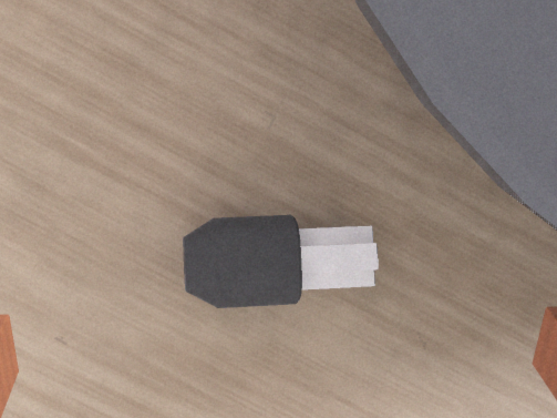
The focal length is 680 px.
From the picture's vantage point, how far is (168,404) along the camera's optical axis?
13.5cm

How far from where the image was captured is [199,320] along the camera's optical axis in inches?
5.38

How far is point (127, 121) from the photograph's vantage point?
0.445ft

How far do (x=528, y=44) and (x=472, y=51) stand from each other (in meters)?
0.019

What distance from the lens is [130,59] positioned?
0.446 feet

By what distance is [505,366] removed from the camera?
0.485ft

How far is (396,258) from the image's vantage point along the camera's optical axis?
0.474 ft

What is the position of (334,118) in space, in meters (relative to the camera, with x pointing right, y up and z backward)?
(0.012, 0.019, -0.143)

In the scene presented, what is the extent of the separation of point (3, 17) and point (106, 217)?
45mm

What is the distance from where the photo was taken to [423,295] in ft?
0.477

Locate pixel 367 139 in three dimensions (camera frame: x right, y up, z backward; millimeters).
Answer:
(18, 15, -144)

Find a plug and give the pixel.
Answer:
(274, 260)

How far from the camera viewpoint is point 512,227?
0.149 meters
